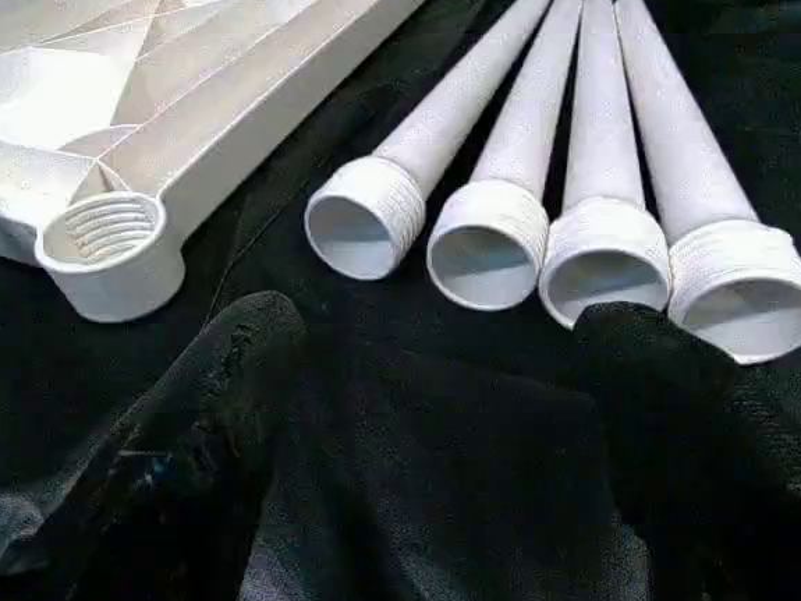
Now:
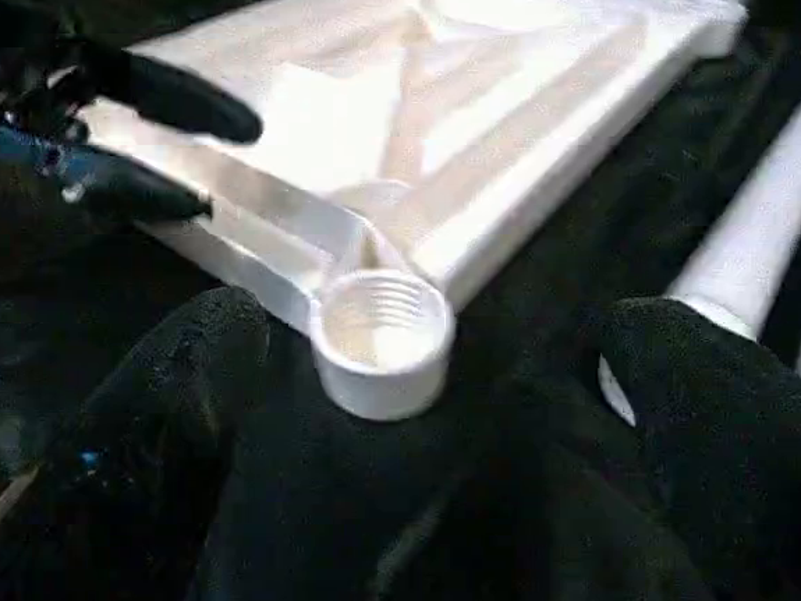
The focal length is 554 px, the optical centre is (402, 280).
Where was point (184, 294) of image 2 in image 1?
out of view
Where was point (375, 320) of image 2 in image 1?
[104, 235]
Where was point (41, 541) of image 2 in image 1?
on the gripper
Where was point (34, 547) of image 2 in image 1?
on the gripper
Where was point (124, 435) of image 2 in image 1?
on the gripper
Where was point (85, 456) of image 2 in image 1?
on the gripper
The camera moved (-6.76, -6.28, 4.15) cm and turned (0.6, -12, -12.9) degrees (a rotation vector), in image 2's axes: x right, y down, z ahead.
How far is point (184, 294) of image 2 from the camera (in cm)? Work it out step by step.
Same point in image 1: out of view, so can't triangulate
Depth by eye ≈ 29.6 cm
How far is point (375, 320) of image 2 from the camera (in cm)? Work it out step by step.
Same point in image 1: (104, 235)
Lens distortion: small
With the camera's turn undone = (104, 235) rotated by (-0.6, 12, 12.9) degrees = (255, 196)
Parallax in y = 196 − 320 = -124 px
Pixels from centre = 196 − 280 = -84 px
Depth = (focal length × move down − pixels from centre × move ahead) ÷ parallax = (554 × (-6.28) − (-84) × 4.15) ÷ (-124) = (-3479.12 − (-348.6)) ÷ (-124) = -3130.52 ÷ (-124) = 25.2 cm
